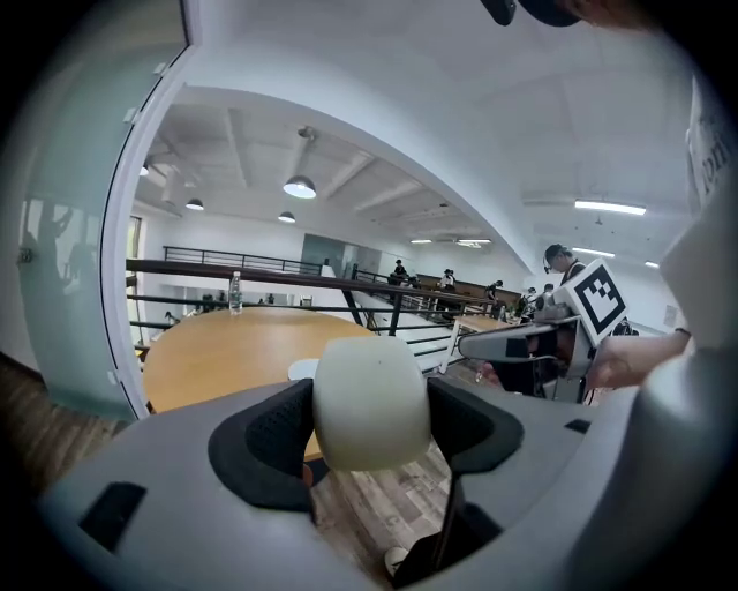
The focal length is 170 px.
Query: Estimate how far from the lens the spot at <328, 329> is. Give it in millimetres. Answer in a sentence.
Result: From the lens, the spot at <328, 329> is about 889 millimetres away.
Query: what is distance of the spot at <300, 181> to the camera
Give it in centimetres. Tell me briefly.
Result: The depth of the spot at <300, 181> is 225.3 centimetres.
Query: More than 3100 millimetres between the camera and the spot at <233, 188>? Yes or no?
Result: yes
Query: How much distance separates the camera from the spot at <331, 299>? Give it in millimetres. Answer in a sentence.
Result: Measured from the camera, the spot at <331, 299> is 5158 millimetres away.
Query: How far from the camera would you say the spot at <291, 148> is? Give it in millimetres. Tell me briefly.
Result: The depth of the spot at <291, 148> is 3048 millimetres.
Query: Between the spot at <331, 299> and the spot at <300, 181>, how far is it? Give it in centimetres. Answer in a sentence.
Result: The direct distance between the spot at <300, 181> and the spot at <331, 299> works out to 346.3 centimetres.
